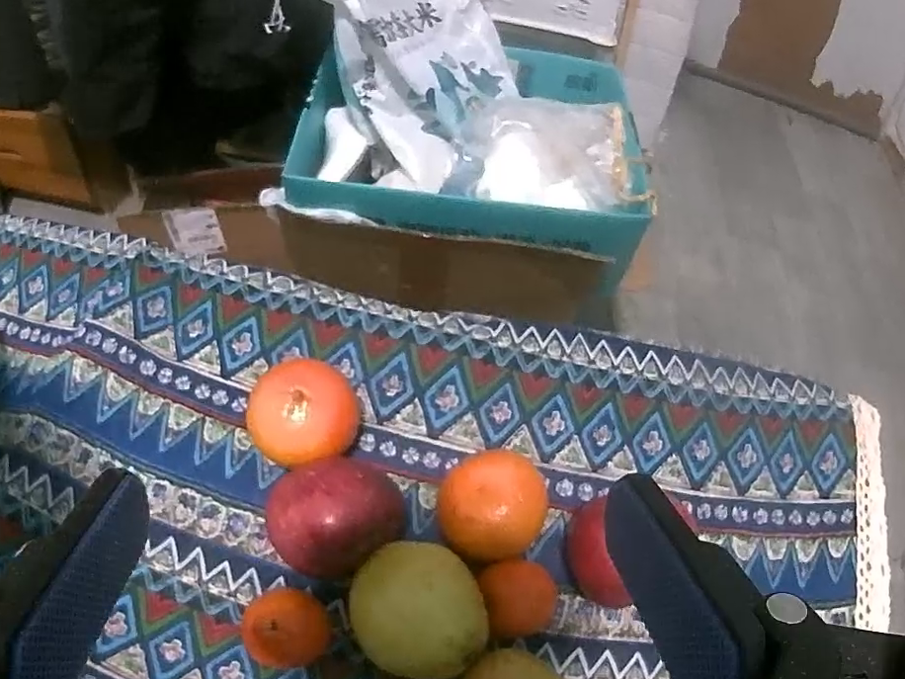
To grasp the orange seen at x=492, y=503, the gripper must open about 6 cm.
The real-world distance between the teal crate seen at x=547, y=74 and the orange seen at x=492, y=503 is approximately 55 cm.
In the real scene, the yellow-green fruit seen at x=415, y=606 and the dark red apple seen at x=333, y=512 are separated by 6 cm, point to point.
